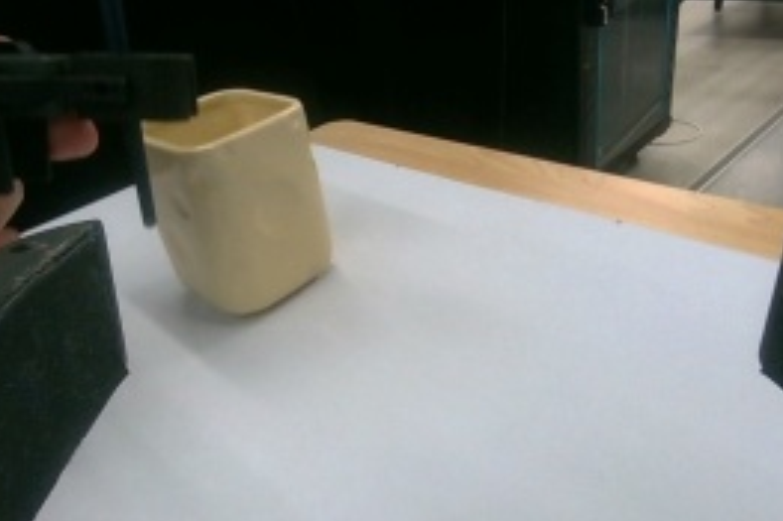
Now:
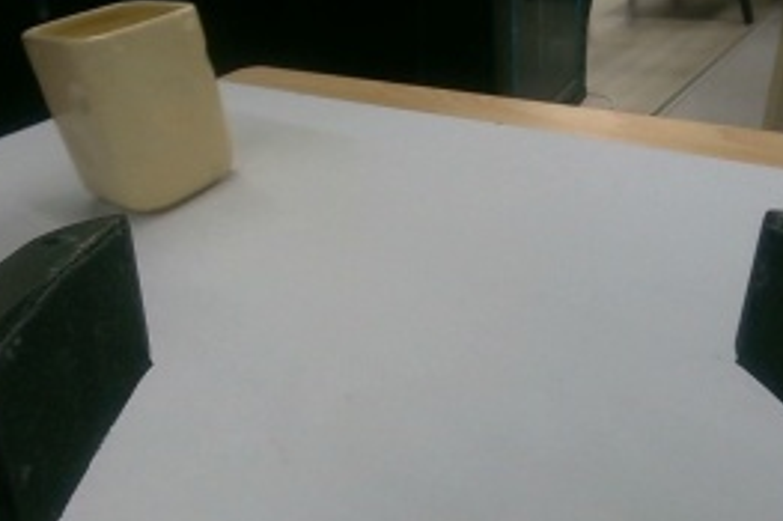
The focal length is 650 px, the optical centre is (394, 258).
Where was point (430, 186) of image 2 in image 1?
[546, 302]
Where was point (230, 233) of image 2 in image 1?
[331, 349]
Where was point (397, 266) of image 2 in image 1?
[518, 414]
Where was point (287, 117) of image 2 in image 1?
[383, 194]
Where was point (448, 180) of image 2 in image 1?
[565, 295]
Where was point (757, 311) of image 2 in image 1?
on the gripper
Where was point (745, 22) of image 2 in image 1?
out of view
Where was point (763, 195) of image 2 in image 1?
out of view
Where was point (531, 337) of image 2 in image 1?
out of view
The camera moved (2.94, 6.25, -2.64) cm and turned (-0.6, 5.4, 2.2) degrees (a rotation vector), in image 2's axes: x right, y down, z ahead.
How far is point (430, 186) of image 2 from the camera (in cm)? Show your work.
Same point in image 1: (546, 302)
Lens distortion: small
Corrected for the turn = (546, 302) rotated by (0.6, -5.4, -2.2) degrees = (484, 290)
Parallax in y = 290 - 186 = 104 px
Pixels from centre = 290 - 258 = 32 px
Depth = (focal length * move down - pixels from centre * move ahead) / parallax = (650 * 6.25 - 32 * (-2.64)) / 104 = (4062.5 - (-84.48)) / 104 = 4146.98 / 104 = 39.9 cm
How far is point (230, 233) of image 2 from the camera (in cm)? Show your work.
Same point in image 1: (331, 349)
Lens distortion: small
Corrected for the turn = (331, 349) rotated by (0.6, -5.4, -2.2) degrees = (272, 347)
Parallax in y = 347 - 233 = 114 px
Pixels from centre = 347 - 258 = 89 px
Depth = (focal length * move down - pixels from centre * move ahead) / parallax = (650 * 6.25 - 89 * (-2.64)) / 114 = (4062.5 - (-234.96)) / 114 = 4297.46 / 114 = 37.7 cm
